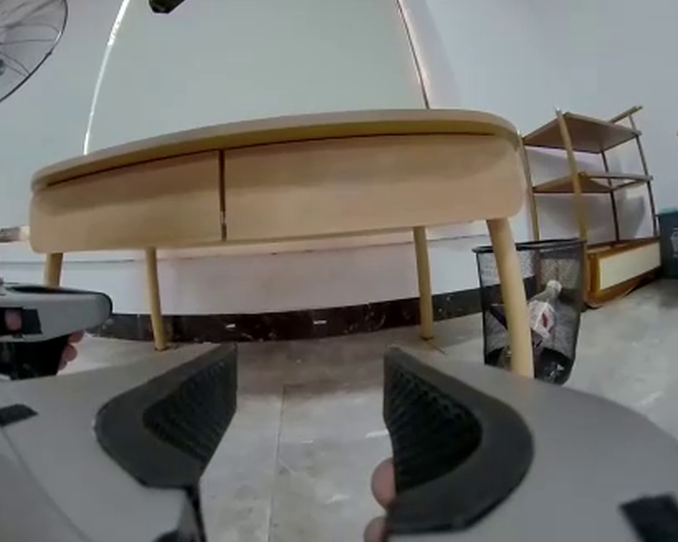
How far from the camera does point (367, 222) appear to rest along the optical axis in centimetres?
28.7

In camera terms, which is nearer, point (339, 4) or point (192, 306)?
point (192, 306)

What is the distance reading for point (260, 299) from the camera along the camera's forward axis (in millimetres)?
796

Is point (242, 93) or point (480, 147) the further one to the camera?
point (242, 93)

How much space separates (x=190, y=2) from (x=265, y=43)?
0.62m

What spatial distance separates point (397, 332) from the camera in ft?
2.67

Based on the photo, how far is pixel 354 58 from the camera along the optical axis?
0.95 metres

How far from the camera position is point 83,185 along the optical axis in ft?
0.80

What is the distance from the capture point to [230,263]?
0.78 m

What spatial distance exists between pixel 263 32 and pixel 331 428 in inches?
61.22

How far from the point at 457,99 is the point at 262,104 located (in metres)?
0.86

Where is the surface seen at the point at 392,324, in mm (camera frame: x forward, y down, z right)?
(859, 185, 183)

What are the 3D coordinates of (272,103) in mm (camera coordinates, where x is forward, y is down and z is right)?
(912, -732, -289)

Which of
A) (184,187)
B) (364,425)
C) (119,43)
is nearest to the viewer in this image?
(184,187)

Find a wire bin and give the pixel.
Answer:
(561, 323)

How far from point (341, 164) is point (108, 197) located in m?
0.33

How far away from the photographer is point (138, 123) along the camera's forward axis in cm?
80.9

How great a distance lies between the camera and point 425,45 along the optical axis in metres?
0.93
